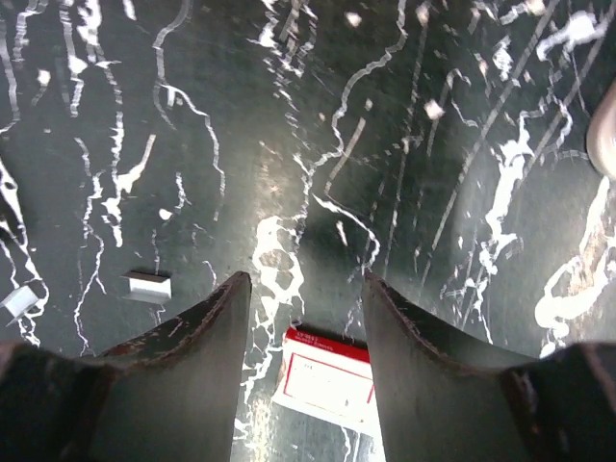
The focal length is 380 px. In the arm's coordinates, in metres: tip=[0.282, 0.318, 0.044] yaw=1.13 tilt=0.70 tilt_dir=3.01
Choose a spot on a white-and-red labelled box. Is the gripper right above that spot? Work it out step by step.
White-and-red labelled box: pixel (325, 374)
Where the gripper would land: (325, 261)
Gap right in the image ≈ 0.002 m
Gap up in the image ≈ -0.056 m
Image right, in the arm's axes = (cos(yaw), sin(yaw)) = (cos(1.13), sin(1.13)) = (0.427, 0.904)
Image up, in the arm's axes = (-sin(yaw), cos(yaw)) = (-0.904, 0.427)
Move = gap right × image right + gap up × image up = 0.002 × (0.427, 0.904) + (-0.056) × (-0.904, 0.427) = (0.051, -0.022) m
Target = tip + move = (0.282, 0.318) + (0.051, -0.022) = (0.333, 0.296) m
Distance to move = √(0.051² + (-0.022)²) = 0.056 m
Lined up (within 0.02 m)? 0.056 ≥ 0.02, so no
